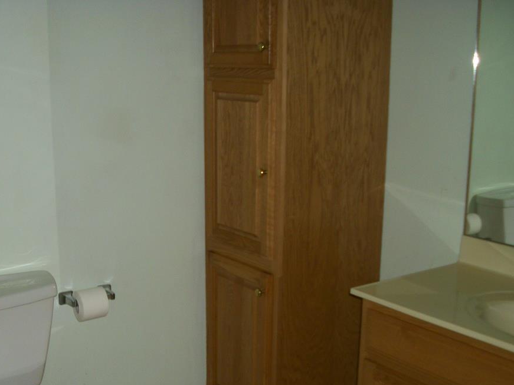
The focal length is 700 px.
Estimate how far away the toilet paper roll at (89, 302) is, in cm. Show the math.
Opposite edges: (73, 308), (109, 307)
Physical span ≈ 13.3 cm
Span in pixels = √((109 - 73)² + (308 - 307)²) = 36 px
Depth = focal length × physical span / span in pixels = 700 × 13.3 / 36 = 258.6 cm
